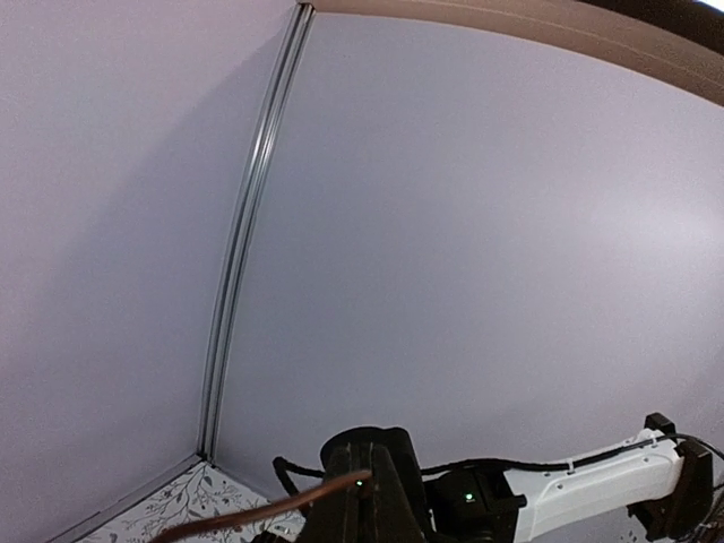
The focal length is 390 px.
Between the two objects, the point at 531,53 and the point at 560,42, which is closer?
the point at 531,53

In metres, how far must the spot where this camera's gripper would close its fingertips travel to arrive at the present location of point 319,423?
0.620

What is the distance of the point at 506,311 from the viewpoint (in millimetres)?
561

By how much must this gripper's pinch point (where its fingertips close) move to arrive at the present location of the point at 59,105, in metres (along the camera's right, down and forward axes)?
(-0.316, -0.221, 0.204)

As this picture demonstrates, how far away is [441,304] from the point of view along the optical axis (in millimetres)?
592

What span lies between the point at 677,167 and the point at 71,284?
0.887 metres

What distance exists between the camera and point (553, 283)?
1.763ft

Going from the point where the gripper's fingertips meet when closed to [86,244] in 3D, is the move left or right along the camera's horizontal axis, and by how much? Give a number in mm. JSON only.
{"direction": "left", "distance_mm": 331}

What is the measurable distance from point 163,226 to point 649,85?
810 millimetres

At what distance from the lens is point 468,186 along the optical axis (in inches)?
22.54

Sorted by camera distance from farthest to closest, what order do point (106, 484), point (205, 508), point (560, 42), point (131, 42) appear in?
point (560, 42) > point (205, 508) > point (106, 484) > point (131, 42)

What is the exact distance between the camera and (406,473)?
252 mm

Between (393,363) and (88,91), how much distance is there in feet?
1.907

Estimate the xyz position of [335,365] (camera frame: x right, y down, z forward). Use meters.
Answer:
(-0.039, 0.171, 0.649)

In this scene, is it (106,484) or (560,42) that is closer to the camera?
(106,484)

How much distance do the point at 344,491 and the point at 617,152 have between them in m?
0.633

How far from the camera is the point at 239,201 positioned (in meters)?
0.667

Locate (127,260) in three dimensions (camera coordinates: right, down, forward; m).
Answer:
(-0.314, -0.008, 0.461)

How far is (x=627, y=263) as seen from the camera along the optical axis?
499 millimetres

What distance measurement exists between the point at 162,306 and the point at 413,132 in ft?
1.596

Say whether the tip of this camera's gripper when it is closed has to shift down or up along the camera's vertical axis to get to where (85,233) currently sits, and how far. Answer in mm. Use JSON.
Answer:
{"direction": "up", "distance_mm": 91}

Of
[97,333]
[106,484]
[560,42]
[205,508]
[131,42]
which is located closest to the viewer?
[131,42]

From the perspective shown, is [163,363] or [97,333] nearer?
[97,333]

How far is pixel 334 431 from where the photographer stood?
655mm

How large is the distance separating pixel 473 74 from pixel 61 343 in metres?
0.719

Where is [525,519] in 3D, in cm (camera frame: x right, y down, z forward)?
(13.4, 20.3, 24.4)

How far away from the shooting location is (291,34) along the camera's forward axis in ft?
2.055
